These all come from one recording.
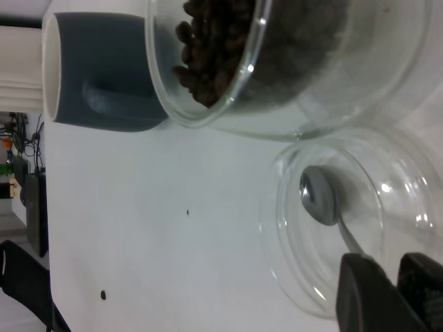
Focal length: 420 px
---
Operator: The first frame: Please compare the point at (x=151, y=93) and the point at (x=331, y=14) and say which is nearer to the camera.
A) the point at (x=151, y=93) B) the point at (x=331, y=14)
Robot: B) the point at (x=331, y=14)
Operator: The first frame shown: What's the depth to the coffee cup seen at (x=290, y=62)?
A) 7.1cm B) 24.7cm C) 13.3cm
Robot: C) 13.3cm
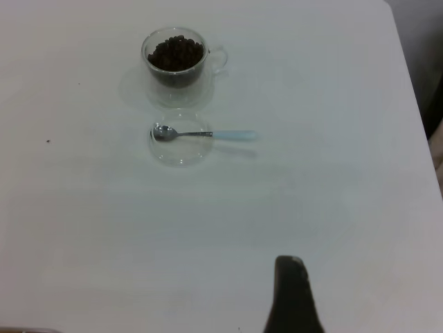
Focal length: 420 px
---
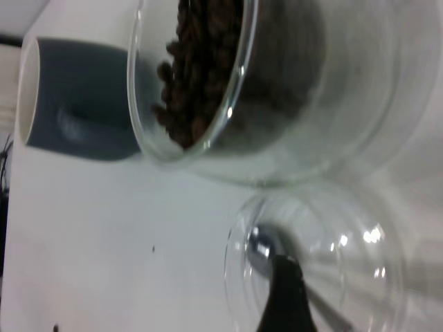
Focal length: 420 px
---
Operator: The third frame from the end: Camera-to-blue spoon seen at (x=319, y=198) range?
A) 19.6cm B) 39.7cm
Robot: A) 19.6cm
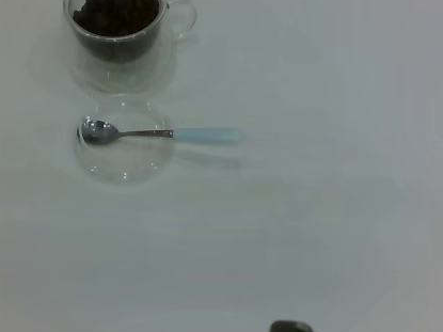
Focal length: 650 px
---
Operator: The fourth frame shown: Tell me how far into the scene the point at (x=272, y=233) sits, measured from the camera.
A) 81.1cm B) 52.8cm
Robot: B) 52.8cm
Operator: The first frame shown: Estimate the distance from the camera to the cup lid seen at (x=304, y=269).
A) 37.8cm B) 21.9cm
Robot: B) 21.9cm
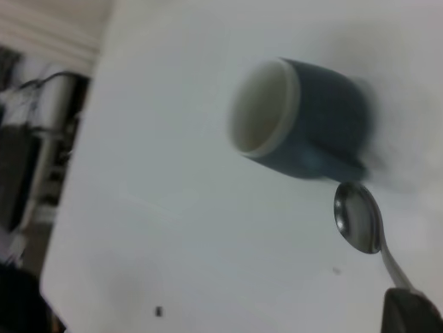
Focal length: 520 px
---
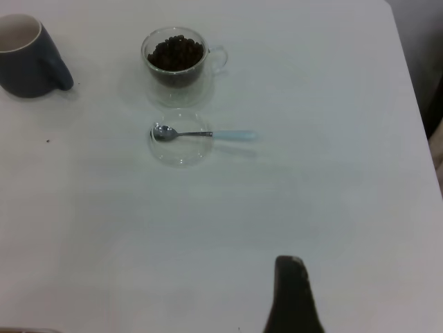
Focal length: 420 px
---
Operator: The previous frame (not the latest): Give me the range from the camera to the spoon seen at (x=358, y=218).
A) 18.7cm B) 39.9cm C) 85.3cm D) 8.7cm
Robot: A) 18.7cm
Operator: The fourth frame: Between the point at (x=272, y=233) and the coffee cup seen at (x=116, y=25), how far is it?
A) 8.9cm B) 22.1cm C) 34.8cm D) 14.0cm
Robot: B) 22.1cm
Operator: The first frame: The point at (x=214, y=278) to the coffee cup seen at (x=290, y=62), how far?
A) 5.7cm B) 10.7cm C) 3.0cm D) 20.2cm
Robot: D) 20.2cm
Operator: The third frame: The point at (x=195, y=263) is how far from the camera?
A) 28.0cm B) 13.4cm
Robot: A) 28.0cm
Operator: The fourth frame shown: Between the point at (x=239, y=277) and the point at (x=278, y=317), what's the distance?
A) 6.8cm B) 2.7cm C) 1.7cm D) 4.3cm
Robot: D) 4.3cm
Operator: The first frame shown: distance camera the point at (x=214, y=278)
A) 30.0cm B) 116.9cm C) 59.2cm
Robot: A) 30.0cm
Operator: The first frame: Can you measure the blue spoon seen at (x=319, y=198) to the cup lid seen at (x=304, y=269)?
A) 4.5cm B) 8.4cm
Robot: A) 4.5cm
